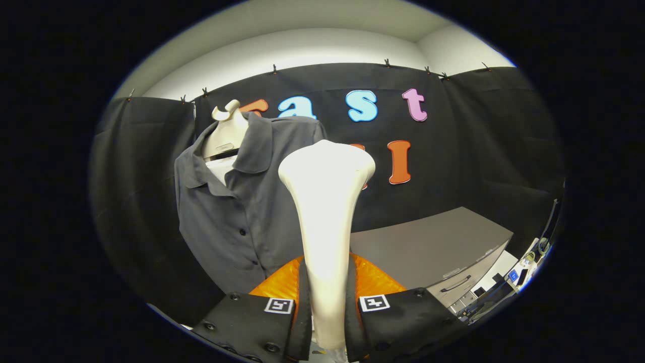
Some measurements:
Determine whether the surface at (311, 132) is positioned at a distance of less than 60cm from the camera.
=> Yes
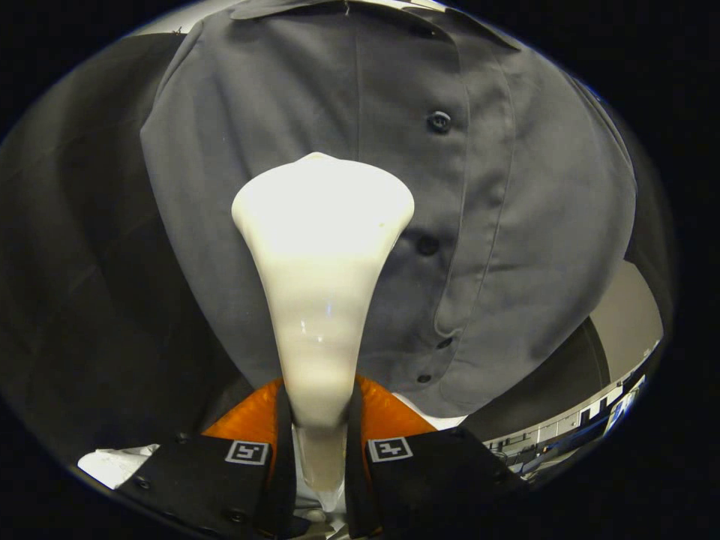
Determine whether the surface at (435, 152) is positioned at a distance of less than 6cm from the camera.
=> No
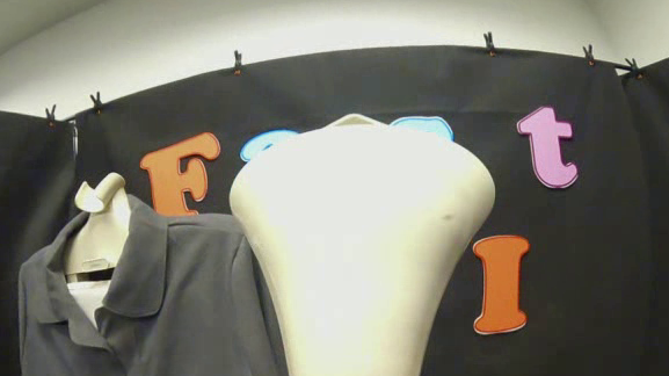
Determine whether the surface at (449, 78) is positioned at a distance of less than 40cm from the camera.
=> No
